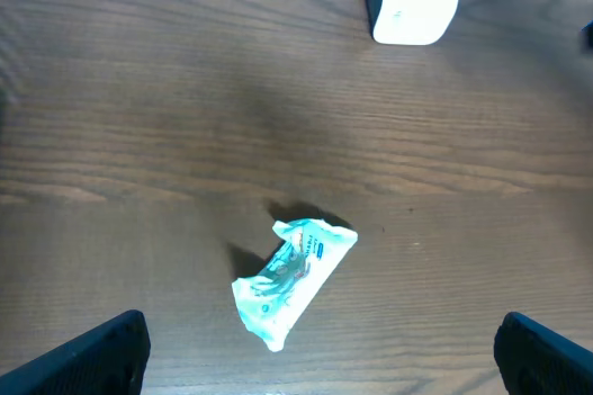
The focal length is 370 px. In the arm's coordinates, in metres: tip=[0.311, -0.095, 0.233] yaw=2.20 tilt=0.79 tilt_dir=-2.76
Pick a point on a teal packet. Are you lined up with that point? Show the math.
Teal packet: pixel (273, 294)
Spot straight below the gripper: (257, 321)
Error right in the picture ≈ 0.013 m
Error up in the picture ≈ 0.021 m
Picture right, in the arm's axes = (cos(yaw), sin(yaw)) = (cos(2.20), sin(2.20)) = (-0.589, 0.808)
Picture up, in the arm's axes = (-sin(yaw), cos(yaw)) = (-0.808, -0.589)
Move = error right * picture right + error up * picture up = 0.013 * (-0.589, 0.808) + 0.021 * (-0.808, -0.589) = (-0.025, -0.002) m
Target = tip + move = (0.311, -0.095) + (-0.025, -0.002) = (0.286, -0.097) m
Distance to move = sqrt((-0.025)^2 + (-0.002)^2) = 0.025 m
Lined up (within 0.02 m)? 0.025 >= 0.02, so no
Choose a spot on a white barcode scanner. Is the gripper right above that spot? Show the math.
White barcode scanner: pixel (409, 21)
Spot straight below the gripper: (257, 321)
Error right in the picture ≈ 0.148 m
Error up in the picture ≈ 0.317 m
Picture right, in the arm's axes = (cos(yaw), sin(yaw)) = (cos(2.20), sin(2.20)) = (-0.589, 0.808)
Picture up, in the arm's axes = (-sin(yaw), cos(yaw)) = (-0.808, -0.589)
Move = error right * picture right + error up * picture up = 0.148 * (-0.589, 0.808) + 0.317 * (-0.808, -0.589) = (-0.343, -0.067) m
Target = tip + move = (0.311, -0.095) + (-0.343, -0.067) = (-0.032, -0.162) m
Distance to move = sqrt((-0.343)^2 + (-0.067)^2) = 0.349 m
Lined up (within 0.02 m)? 0.349 >= 0.02, so no
